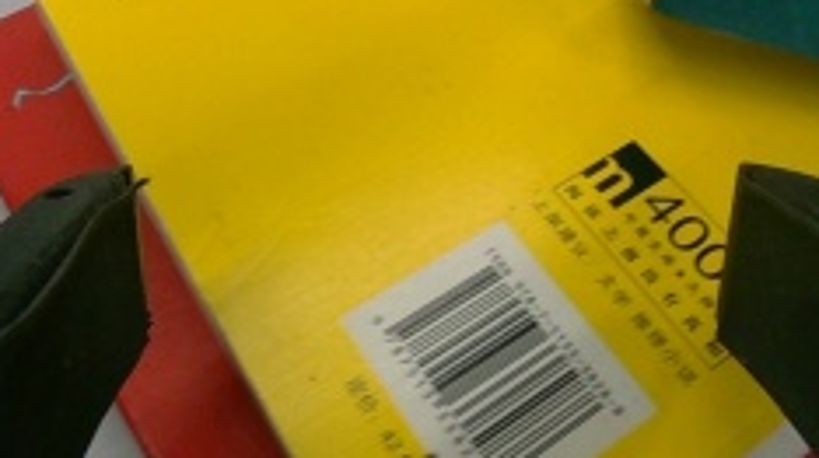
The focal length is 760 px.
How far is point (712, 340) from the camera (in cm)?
11.0
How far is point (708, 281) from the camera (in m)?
0.115
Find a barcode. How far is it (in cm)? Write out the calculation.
Location: (516, 393)
Endpoints: (415, 428), (579, 315)
Size in the image = √((579 − 415)² + (428 − 315)²) = 199 px
True size ≈ 2.9 cm
Distance = focal length × true size ÷ size in the image = 760 × 2.9 ÷ 199 = 11.1 cm
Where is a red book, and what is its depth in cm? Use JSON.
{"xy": [187, 403], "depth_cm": 12.0}
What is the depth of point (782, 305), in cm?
7.9
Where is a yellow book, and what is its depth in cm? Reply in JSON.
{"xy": [439, 141], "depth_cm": 12.7}
